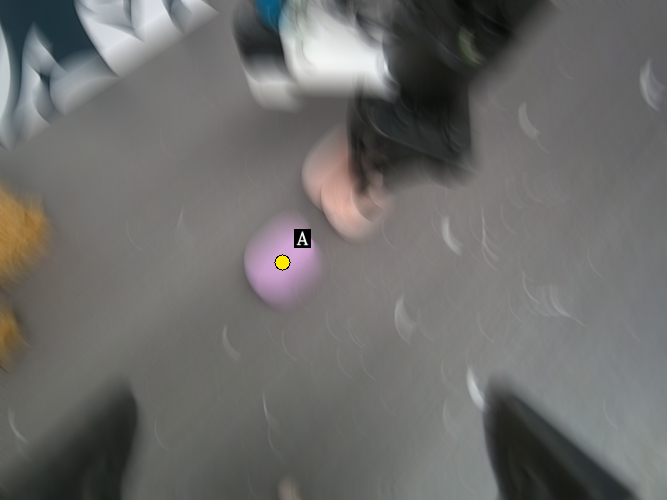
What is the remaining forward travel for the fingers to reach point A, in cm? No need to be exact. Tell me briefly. About 17 cm.
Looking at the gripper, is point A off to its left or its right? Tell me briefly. Left!
